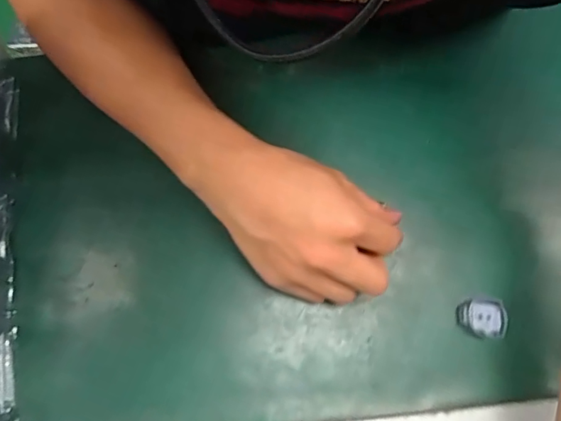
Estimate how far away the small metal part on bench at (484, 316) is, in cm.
32.8
